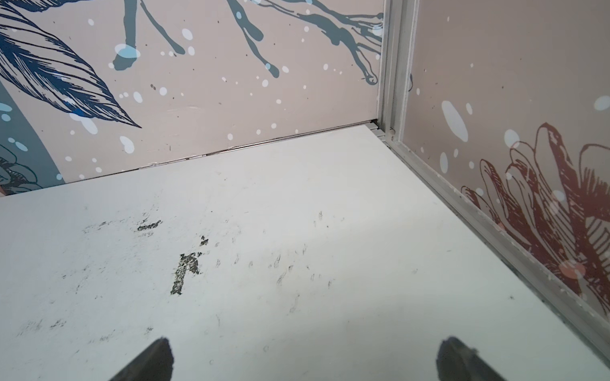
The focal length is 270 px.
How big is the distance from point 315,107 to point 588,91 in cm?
34.9

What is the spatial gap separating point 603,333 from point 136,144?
2.005 ft

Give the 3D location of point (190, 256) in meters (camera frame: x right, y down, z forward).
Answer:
(-0.117, 0.064, 0.277)

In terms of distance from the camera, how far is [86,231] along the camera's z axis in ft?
1.056

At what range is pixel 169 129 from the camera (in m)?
0.453

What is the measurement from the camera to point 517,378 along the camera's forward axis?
6.72 inches

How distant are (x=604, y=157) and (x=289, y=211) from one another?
28.1 centimetres

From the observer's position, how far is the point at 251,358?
195mm

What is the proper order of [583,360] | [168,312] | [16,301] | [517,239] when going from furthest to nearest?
[517,239]
[16,301]
[168,312]
[583,360]

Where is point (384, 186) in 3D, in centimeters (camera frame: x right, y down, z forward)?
(10.0, -0.5, 33.8)

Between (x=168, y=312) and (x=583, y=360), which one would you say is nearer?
(x=583, y=360)

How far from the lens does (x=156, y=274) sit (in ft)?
0.862

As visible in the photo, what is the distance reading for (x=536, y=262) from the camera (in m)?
0.287

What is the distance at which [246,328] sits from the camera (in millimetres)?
213

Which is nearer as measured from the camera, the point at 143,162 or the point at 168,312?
the point at 168,312

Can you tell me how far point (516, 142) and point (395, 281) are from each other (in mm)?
196

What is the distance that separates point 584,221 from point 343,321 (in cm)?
23.0

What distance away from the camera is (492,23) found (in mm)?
284

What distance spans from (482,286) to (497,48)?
23.0cm

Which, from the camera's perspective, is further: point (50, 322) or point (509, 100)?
point (509, 100)

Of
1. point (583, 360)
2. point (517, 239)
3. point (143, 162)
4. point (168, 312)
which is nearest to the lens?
point (583, 360)

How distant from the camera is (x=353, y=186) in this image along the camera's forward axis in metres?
0.342

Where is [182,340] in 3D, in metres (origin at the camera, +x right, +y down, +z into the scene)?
(-0.096, 0.110, 0.210)
